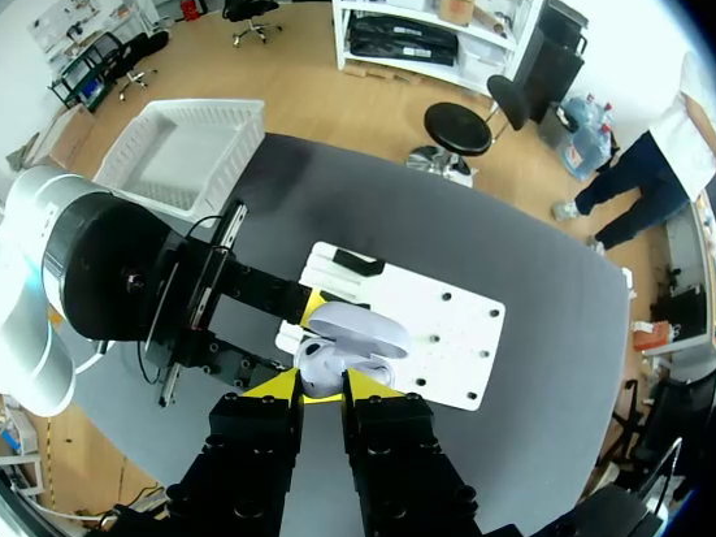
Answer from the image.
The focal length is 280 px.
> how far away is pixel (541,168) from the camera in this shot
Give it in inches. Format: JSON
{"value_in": 56.1}
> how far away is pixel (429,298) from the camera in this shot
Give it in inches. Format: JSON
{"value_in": 14.6}
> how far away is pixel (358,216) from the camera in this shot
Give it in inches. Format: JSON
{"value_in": 16.3}
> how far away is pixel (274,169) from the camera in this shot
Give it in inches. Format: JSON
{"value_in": 17.3}
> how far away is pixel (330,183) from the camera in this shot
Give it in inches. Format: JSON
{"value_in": 17.0}
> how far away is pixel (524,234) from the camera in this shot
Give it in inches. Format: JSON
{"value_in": 16.3}
